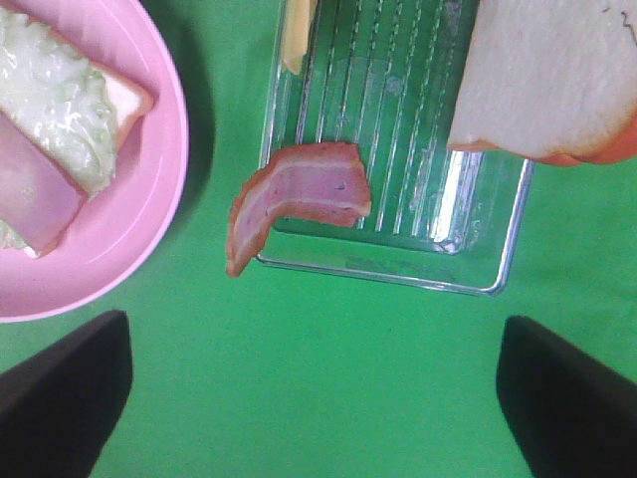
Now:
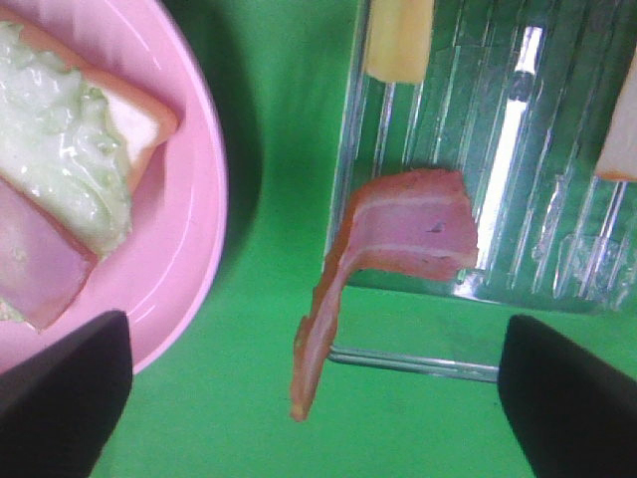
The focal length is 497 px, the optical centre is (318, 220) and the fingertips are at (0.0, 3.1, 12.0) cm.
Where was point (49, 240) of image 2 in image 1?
[52, 180]
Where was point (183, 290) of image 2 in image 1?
[148, 231]
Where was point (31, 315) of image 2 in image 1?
[31, 239]
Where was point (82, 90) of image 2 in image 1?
[88, 71]
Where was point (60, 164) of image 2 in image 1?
[66, 124]
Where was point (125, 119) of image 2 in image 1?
[117, 93]
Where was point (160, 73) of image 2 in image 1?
[144, 65]
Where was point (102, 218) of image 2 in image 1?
[94, 166]
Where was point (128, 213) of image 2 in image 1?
[114, 163]
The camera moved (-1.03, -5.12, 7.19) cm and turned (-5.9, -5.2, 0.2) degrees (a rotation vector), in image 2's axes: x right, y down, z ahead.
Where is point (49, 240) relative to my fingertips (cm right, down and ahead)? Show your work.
Same point in image 1: (52, 180)
Lens distortion: small
With the camera's turn undone = (52, 180) rotated by (5.9, 5.2, -0.2) degrees = (104, 132)
Shift in y = 132 - 240 = -108 px
Pixels from centre = 132 - 220 = -88 px
Depth = (focal length × move down - pixels from centre × move ahead) / shift = (497 × (-5.12) - (-88) × 7.19) / (-108) = (-2544.64 - (-632.72)) / (-108) = -1911.92 / (-108) = 17.7 cm
Right of the camera = (x - centre x) × depth / focal length = (49 - 318) × 17.7 / 497 = -9.6 cm
Down from the camera = (y - centre y) × depth / focal length = (240 - 220) × 17.7 / 497 = 0.7 cm
From the fingertips = (right, down, depth) - fingertips = (-9.6, 0.7, 17.7) - (0.0, 3.1, 12.0) = (-9.6, -2.4, 5.7) cm
Is that point where the fingertips would close? no
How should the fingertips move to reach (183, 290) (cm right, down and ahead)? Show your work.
Same point in image 1: (148, 231)
Lens distortion: small
With the camera's turn undone = (148, 231) rotated by (5.9, 5.2, -0.2) degrees = (197, 181)
Shift in y = 181 - 290 = -109 px
Pixels from centre = 181 - 220 = -39 px
Depth = (focal length × move down - pixels from centre × move ahead) / shift = (497 × (-5.12) - (-39) × 7.19) / (-109) = (-2544.64 - (-280.41)) / (-109) = -2264.23 / (-109) = 20.8 cm
Right of the camera = (x - centre x) × depth / focal length = (183 - 318) × 20.8 / 497 = -5.6 cm
Down from the camera = (y - centre y) × depth / focal length = (290 - 220) × 20.8 / 497 = 2.9 cm
From the fingertips = (right, down, depth) - fingertips = (-5.6, 2.9, 20.8) - (0.0, 3.1, 12.0) = (-5.6, -0.2, 8.8) cm
Is that point where the fingertips would close? no
